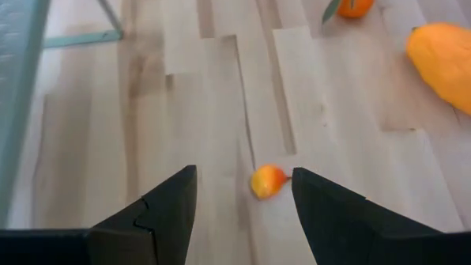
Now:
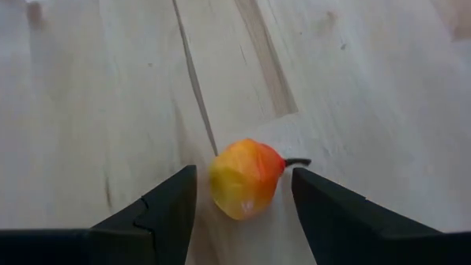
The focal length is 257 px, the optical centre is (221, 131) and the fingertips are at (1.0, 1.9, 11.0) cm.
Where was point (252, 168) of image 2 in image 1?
[270, 178]
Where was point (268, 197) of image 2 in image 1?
[276, 191]
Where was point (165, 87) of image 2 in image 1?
[233, 132]
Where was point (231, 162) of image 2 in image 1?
[261, 174]
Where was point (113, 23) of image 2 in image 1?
[210, 93]
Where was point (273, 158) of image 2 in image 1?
[282, 175]
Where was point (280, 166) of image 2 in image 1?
[284, 179]
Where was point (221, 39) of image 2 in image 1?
[264, 111]
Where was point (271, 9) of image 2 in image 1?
[291, 99]
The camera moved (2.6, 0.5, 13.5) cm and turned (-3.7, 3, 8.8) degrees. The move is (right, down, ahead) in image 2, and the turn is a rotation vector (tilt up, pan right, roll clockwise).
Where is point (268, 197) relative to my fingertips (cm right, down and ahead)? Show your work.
In image 1: (276, 191)
Lens distortion: small
With the camera's turn undone = (276, 191) rotated by (3.7, -3, -8.8) degrees = (269, 165)
Parallax in y = 165 − 197 = -32 px
Pixels from centre = 165 − 131 = 34 px
Depth = (focal length × move down − pixels from centre × move ahead) / parallax = (257 × 0.5 − 34 × 13.5) / (-32) = (128.5 − 459) / (-32) = -330.5 / (-32) = 10.3 cm
Right of the camera = (x − centre x) × depth / focal length = (268 − 221) × 10.3 / 257 = 1.9 cm
Down from the camera = (y − centre y) × depth / focal length = (197 − 131) × 10.3 / 257 = 2.6 cm
Offset = (right, down, depth) − fingertips = (1.9, 2.6, 10.3) − (1.0, 1.9, 11.0) = (0.9, 0.7, -0.7) cm
Would closing now pinch that exact spot? yes
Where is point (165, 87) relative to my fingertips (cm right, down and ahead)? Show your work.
In image 1: (233, 132)
Lens distortion: small
With the camera's turn undone = (233, 132) rotated by (3.7, -3, -8.8) degrees = (218, 115)
Parallax in x = 218 − 165 = 53 px
Pixels from centre = 218 − 221 = -3 px
Depth = (focal length × move right − pixels from centre × move ahead) / parallax = (257 × 2.6 − (-3) × 13.5) / 53 = (668.2 − (-40.5)) / 53 = 708.7 / 53 = 13.4 cm
Right of the camera = (x − centre x) × depth / focal length = (165 − 221) × 13.4 / 257 = -2.9 cm
Down from the camera = (y − centre y) × depth / focal length = (87 − 131) × 13.4 / 257 = -2.3 cm
Offset = (right, down, depth) − fingertips = (-2.9, -2.3, 13.4) − (1.0, 1.9, 11.0) = (-3.9, -4.2, 2.4) cm
Would closing now pinch that exact spot? no
